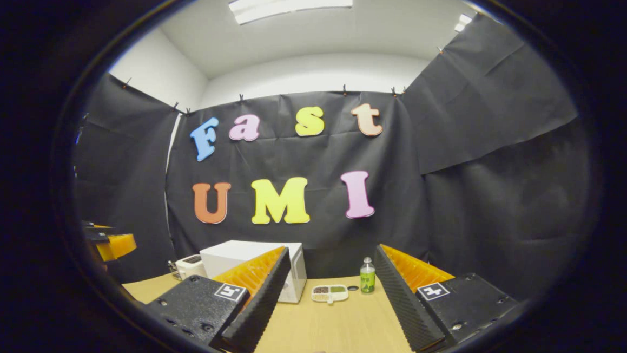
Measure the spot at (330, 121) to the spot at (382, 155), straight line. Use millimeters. Best guess: 427 mm.
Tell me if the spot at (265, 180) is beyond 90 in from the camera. no
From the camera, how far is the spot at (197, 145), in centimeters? I'd estimate 106 cm.
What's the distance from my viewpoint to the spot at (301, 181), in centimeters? Around 102 cm.
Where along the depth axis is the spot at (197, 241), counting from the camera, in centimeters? About 92 cm from the camera.
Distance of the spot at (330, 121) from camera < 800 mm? no
